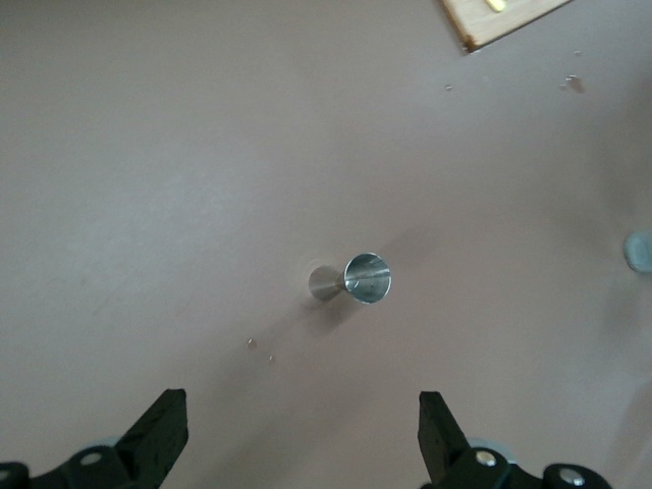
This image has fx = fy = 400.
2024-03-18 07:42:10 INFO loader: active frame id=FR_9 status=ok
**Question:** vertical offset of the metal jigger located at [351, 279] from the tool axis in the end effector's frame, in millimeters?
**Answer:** up: 11 mm

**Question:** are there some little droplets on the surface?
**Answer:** yes, there are a few small clear drops scattered on it.

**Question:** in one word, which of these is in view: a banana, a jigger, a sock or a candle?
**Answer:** jigger

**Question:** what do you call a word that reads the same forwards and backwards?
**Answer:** it's called a palindrome.

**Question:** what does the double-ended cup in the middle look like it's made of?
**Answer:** it looks like it's made of shiny metal.

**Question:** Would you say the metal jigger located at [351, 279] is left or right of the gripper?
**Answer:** right

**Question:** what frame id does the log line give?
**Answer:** it's FR_9

